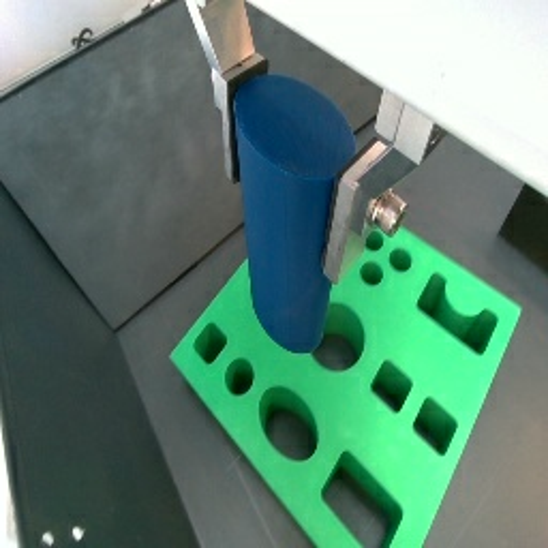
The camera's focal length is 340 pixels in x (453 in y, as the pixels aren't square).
### distance camera the surface at (508, 296)
(in cm) Tell me briefly.
About 35.5 cm from the camera.

### Looking at this photo, what's the depth of the surface at (501, 382)? (in cm) Tell me briefly.
Roughly 31.9 cm from the viewpoint.

### Do you think the surface at (33, 362) or the surface at (65, 253) is closer to the camera? Answer in a sentence.
The surface at (33, 362) is closest.

### is the surface at (112, 272) closer than 70 cm to the camera
Yes.

### Compute the depth of the surface at (212, 375) in camera coordinates. (in cm) Tell me briefly.
Somewhere near 30.3 cm.

### Depth of the surface at (170, 20) from the viewer? (in cm) Tell me briefly.
Looks like 38.1 cm.

### If I drew a straight line from the surface at (65, 253) to the surface at (501, 382), how long would it be? (in cm) Tell me briefly.
Somewhere around 45.7 cm.

